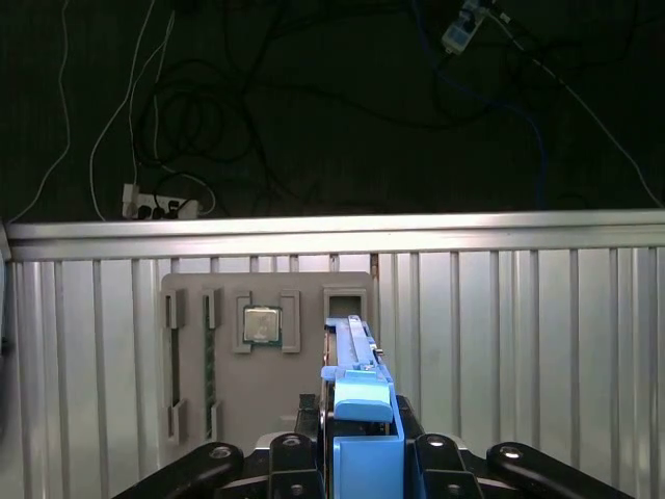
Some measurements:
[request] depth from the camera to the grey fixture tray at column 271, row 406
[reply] Somewhere near 400 mm.
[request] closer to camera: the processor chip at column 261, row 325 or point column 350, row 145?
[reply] Looks like the processor chip at column 261, row 325.
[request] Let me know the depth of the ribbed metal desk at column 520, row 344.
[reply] I'd say 406 mm.
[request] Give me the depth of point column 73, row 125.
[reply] Approximately 1234 mm.
